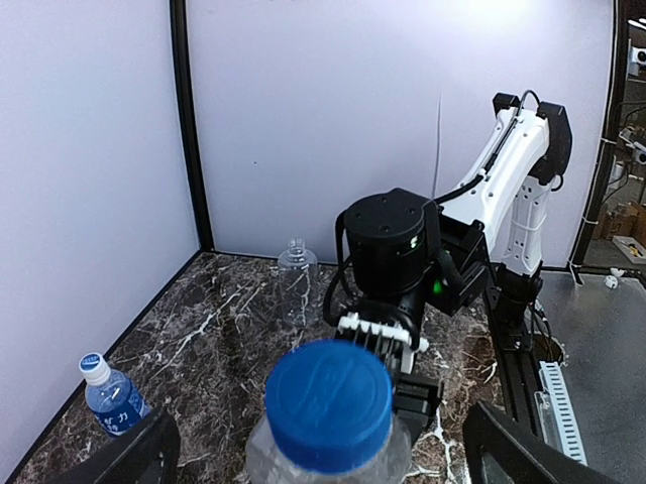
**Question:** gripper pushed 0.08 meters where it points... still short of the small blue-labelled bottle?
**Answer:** yes

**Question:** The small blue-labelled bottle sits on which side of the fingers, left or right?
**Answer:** left

